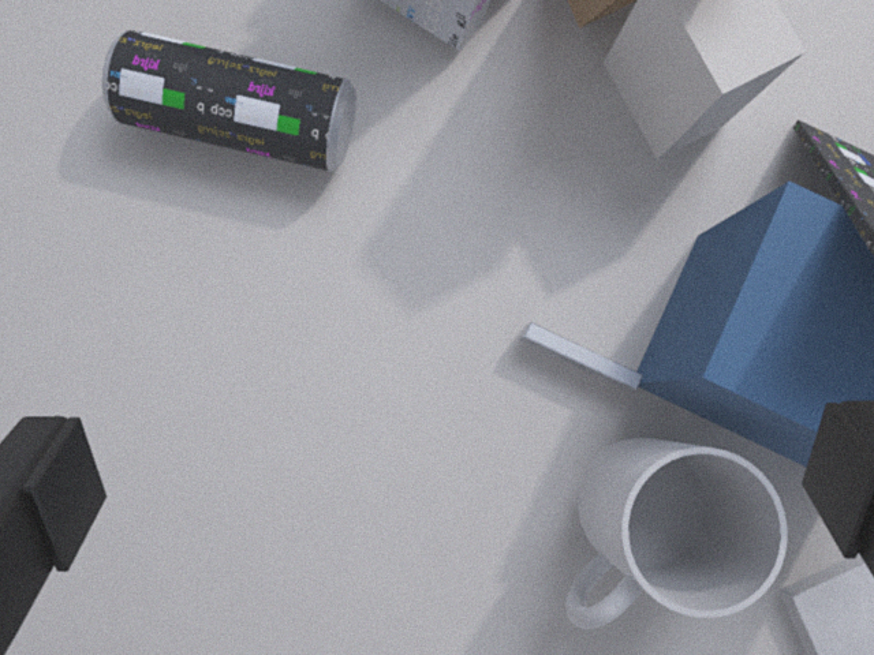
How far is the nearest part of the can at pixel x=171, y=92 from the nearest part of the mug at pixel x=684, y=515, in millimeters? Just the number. 228
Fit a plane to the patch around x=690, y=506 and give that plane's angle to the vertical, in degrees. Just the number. 90
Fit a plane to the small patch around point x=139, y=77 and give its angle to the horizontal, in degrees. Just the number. 15
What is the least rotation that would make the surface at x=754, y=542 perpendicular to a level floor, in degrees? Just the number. 0
